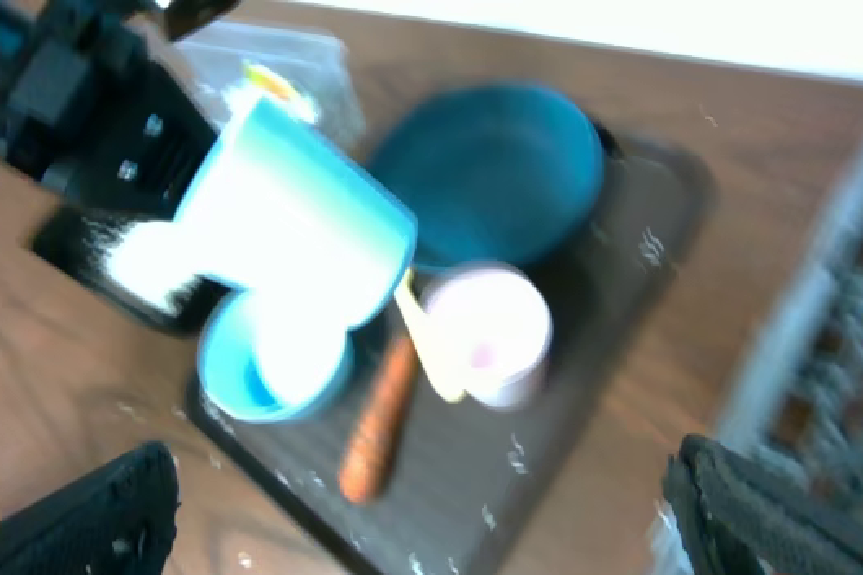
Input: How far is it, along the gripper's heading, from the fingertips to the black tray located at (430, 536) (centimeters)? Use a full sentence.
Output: Measured along the approach axis, the fingertips are short of the black tray located at (430, 536) by 17.8 cm.
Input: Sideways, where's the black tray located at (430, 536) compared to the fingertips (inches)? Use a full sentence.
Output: Lining my fingers up with the black tray located at (430, 536) takes a sideways move of 0.4 in right.
